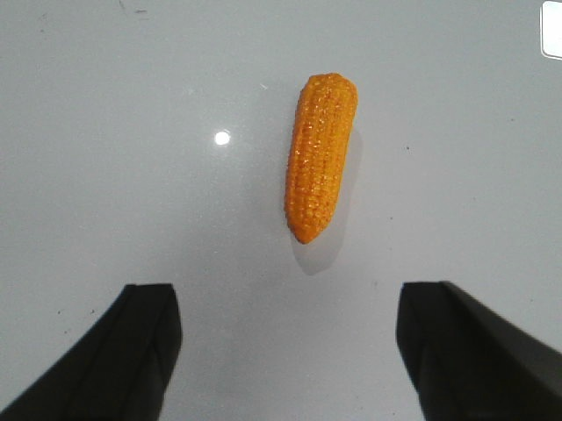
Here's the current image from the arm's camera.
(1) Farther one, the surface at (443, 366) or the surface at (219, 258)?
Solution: the surface at (219, 258)
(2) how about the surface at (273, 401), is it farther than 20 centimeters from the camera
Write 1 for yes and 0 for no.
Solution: 1
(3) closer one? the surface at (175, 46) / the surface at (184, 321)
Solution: the surface at (184, 321)
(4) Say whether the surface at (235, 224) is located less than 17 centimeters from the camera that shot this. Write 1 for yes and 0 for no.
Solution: 0
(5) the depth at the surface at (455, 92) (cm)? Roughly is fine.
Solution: 38 centimeters
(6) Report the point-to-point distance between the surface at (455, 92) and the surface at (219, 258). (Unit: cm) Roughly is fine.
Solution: 25 centimeters
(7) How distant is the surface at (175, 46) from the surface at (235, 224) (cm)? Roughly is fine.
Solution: 19 centimeters
